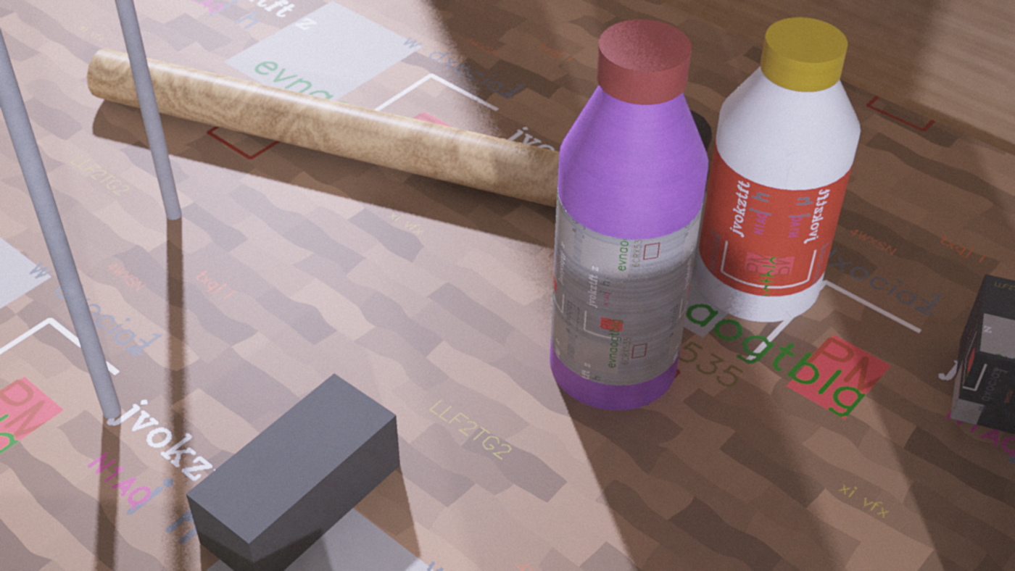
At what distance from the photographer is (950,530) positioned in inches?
18.13

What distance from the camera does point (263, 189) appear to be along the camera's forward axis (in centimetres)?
59.3

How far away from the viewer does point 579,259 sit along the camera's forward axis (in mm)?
452

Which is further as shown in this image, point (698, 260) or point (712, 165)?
point (698, 260)

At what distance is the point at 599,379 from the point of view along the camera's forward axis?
48.8 centimetres

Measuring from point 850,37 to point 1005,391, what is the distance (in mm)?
291

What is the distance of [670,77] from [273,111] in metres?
0.255

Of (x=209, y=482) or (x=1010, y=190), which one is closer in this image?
(x=209, y=482)

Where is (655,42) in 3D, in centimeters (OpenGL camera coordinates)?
(4.8, 7.9, -41.2)

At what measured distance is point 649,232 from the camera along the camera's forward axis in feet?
1.423

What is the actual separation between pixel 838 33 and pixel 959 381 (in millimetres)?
145

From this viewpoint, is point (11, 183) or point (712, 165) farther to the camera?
point (11, 183)

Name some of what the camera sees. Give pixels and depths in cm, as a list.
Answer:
- block [296, 478]: 43.8 cm

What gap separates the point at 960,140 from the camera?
2.049 ft

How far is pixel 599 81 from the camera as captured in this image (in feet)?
1.361

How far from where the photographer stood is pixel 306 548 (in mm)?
451

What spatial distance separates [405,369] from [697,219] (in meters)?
0.139

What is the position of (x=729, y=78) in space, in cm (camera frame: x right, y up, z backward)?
(11.6, 10.8, -66.0)
